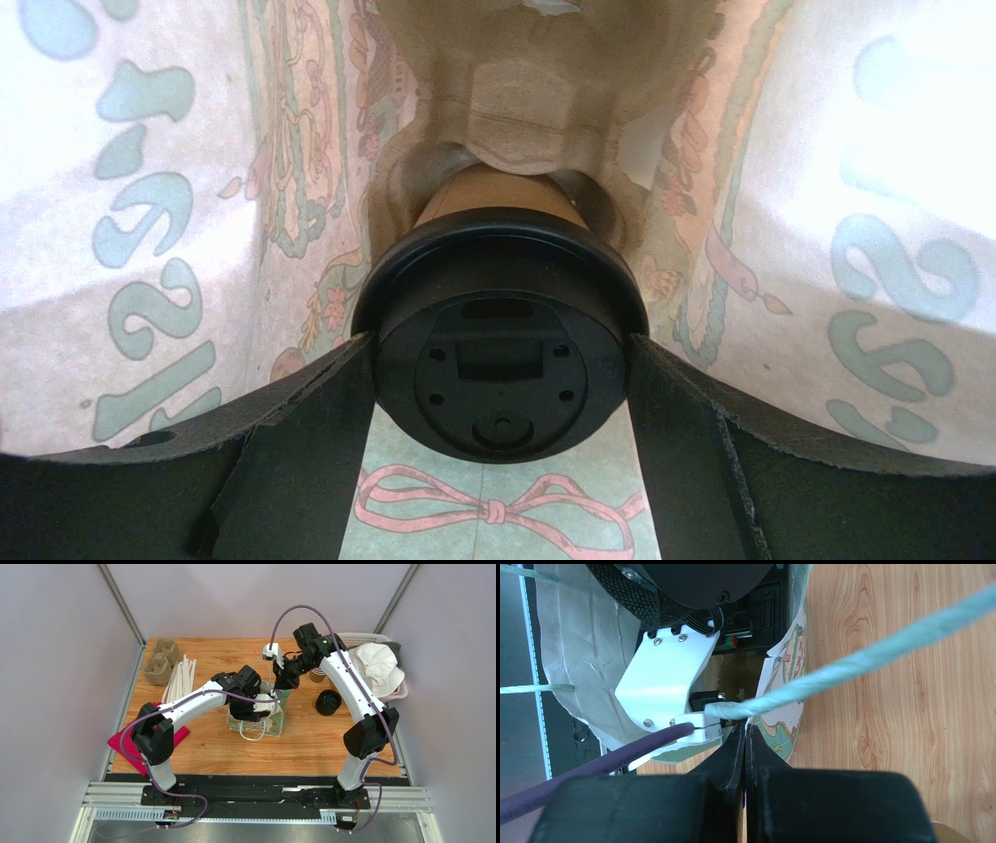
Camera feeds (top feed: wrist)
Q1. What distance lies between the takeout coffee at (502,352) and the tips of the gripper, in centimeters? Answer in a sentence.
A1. The gap from the gripper tips to the takeout coffee at (502,352) is around 1.7 centimeters.

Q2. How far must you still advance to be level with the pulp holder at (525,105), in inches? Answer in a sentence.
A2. Projected onto the approach axis, the distance from the fingertips to the pulp holder at (525,105) comes to 3.2 inches.

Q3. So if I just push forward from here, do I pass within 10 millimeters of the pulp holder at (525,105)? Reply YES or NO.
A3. NO

